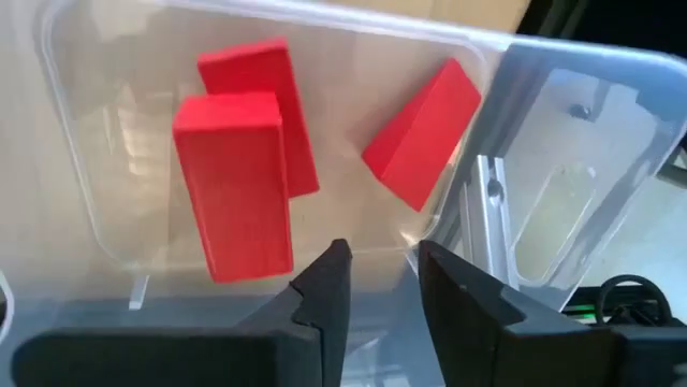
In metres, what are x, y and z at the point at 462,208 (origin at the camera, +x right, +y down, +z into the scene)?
(0.065, 0.006, 0.195)

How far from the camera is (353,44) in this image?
0.14m

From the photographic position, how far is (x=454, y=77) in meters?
0.15

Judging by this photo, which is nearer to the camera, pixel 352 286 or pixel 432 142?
pixel 432 142

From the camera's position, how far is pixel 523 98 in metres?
0.17

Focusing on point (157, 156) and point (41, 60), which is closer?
point (41, 60)

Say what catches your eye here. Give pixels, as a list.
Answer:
- clear bin (86,194)

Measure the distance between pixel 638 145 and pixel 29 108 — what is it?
0.700ft

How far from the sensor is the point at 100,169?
0.14 m

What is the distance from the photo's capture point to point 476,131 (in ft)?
0.58

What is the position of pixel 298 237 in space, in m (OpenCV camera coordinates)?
(-0.026, 0.022, 0.190)

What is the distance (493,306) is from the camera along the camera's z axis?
6.5 centimetres

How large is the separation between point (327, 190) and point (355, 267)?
0.192 ft

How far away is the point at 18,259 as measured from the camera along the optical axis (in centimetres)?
15.3

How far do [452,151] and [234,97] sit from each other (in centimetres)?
9.7

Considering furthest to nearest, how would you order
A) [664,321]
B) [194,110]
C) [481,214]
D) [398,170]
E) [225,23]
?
1. [664,321]
2. [481,214]
3. [398,170]
4. [225,23]
5. [194,110]

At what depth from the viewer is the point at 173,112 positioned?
0.452ft
